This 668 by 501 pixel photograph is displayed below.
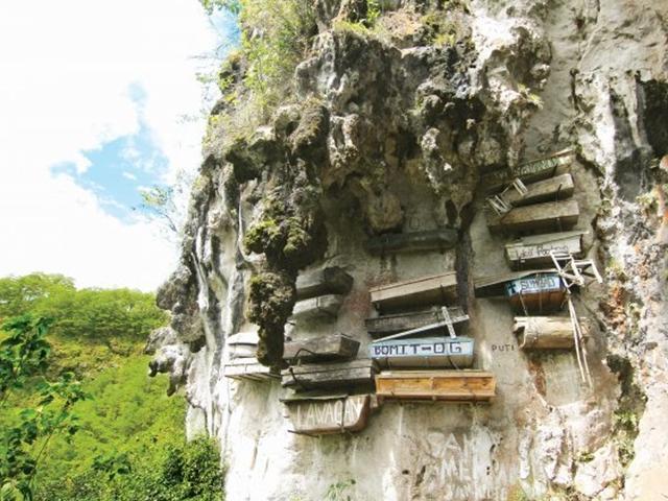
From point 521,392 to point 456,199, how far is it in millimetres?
2757

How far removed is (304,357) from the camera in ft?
25.7

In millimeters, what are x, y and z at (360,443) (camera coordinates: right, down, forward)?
(367, 2659, 7457)

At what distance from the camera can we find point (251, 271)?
9086 millimetres

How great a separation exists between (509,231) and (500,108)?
1.71 metres

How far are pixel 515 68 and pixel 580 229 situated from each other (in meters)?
2.47

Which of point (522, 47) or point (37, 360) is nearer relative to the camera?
point (37, 360)

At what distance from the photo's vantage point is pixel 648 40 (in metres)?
7.66

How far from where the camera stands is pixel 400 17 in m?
8.43

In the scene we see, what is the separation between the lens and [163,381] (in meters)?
23.1

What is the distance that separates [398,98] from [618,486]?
222 inches

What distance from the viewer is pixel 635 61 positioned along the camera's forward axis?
25.2 ft

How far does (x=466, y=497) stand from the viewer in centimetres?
666

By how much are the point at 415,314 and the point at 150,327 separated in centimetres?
2285

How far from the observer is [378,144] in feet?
26.1

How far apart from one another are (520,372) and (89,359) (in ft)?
75.5

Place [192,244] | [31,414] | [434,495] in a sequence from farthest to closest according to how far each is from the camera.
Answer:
[192,244], [434,495], [31,414]

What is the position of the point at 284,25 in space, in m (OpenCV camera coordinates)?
(-0.87, -3.96, 9.52)

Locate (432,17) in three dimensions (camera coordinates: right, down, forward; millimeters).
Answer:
(1512, -3576, 8281)

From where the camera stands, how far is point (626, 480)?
568 cm

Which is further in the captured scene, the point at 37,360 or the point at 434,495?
the point at 434,495

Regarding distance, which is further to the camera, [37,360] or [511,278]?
[511,278]

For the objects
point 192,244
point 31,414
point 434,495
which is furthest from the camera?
point 192,244
